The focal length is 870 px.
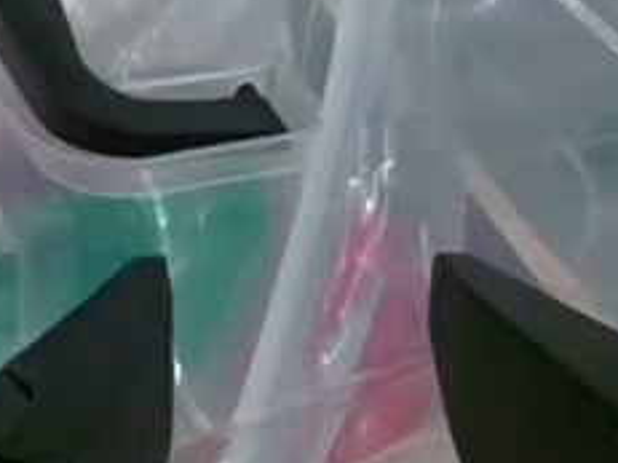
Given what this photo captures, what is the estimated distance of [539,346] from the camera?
81mm

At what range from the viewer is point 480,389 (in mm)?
94

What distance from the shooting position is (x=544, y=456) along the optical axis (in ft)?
0.27

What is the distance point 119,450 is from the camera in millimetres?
81

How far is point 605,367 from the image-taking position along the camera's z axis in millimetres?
78

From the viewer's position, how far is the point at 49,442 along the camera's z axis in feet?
0.20

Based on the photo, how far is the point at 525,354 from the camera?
0.274 ft
